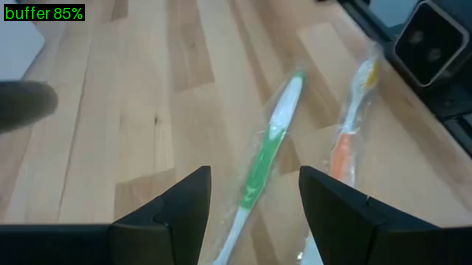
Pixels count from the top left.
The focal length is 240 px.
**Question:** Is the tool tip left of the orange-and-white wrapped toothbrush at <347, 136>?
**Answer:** Yep

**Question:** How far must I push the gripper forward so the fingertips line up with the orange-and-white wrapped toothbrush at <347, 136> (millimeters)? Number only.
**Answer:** 60

